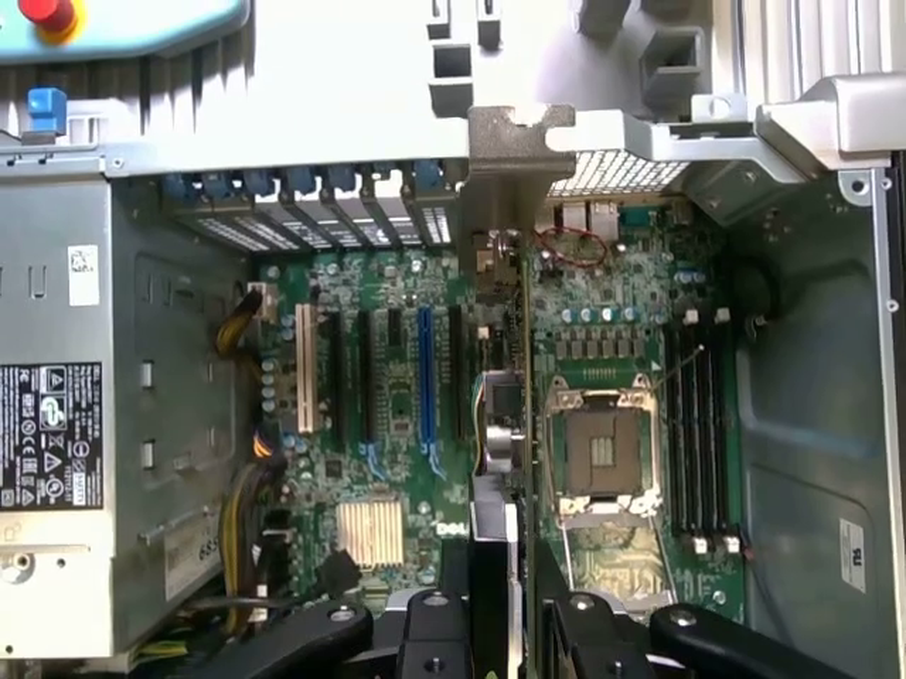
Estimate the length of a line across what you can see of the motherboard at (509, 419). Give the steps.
True span ≈ 30.8 cm
Edge pixels: (281, 431), (735, 409)
Span in the image = √((735 - 281)² + (431 - 409)²) = 455 px
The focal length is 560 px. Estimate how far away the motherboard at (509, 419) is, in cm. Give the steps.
Distance = focal length × true span / span in the image = 560 × 30.8 / 455 = 37.9 cm
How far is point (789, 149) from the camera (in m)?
0.236
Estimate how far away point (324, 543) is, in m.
0.381
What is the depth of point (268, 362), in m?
0.382
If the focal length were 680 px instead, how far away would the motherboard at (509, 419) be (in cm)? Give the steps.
Distance = focal length × true span / span in the image = 680 × 30.8 / 455 = 46.0 cm
